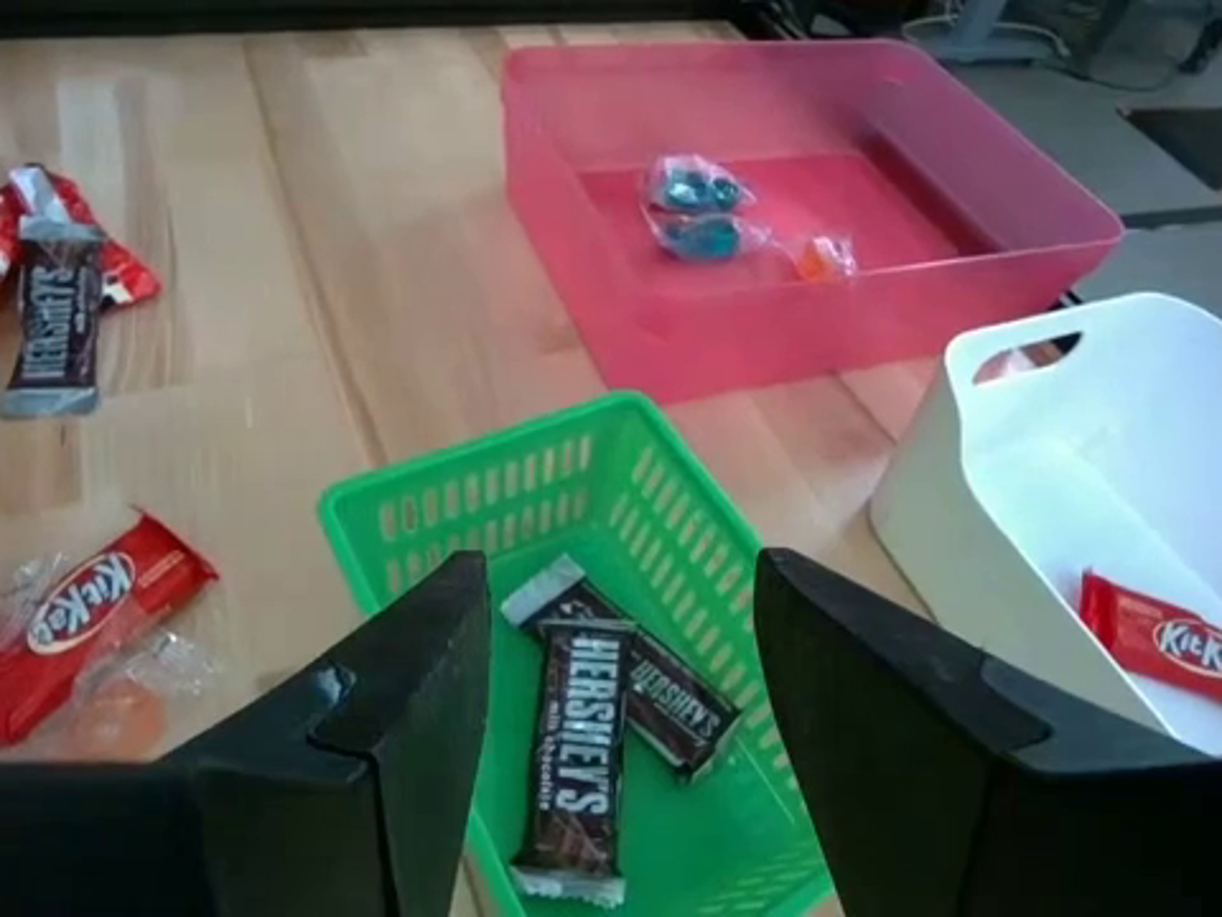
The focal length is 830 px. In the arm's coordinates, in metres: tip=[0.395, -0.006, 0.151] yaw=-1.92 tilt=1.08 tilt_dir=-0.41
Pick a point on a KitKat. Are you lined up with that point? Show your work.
KitKat: pixel (1195, 653)
Where the gripper would land, going straight down: (540, 888)
Error right in the image ≈ 0.233 m
Error up in the image ≈ 0.084 m
Image right, in the arm's axes = (cos(yaw), sin(yaw)) = (cos(-1.92), sin(-1.92)) = (-0.342, -0.940)
Image up, in the arm's axes = (-sin(yaw), cos(yaw)) = (0.940, -0.342)
Move = error right × image right + error up × image up = 0.233 × (-0.342, -0.940) + 0.084 × (0.940, -0.342) = (-0.001, -0.248) m
New position = tip + move = (0.395, -0.006) + (-0.001, -0.248) = (0.394, -0.254) m
Distance to move = √((-0.001)² + (-0.248)²) = 0.248 m
Lined up (within 0.02 m)? 0.248 ≥ 0.02, so no
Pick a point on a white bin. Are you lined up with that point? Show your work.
White bin: pixel (1029, 510)
Where the gripper would land, going straight down: (540, 888)
Error right in the image ≈ 0.202 m
Error up in the image ≈ 0.152 m
Image right, in the arm's axes = (cos(yaw), sin(yaw)) = (cos(-1.92), sin(-1.92)) = (-0.342, -0.940)
Image up, in the arm's axes = (-sin(yaw), cos(yaw)) = (0.940, -0.342)
Move = error right × image right + error up × image up = 0.202 × (-0.342, -0.940) + 0.152 × (0.940, -0.342) = (0.074, -0.242) m
New position = tip + move = (0.395, -0.006) + (0.074, -0.242) = (0.469, -0.248) m
Distance to move = √(0.074² + (-0.242)²) = 0.253 m
Lined up (within 0.02 m)? 0.253 ≥ 0.02, so no
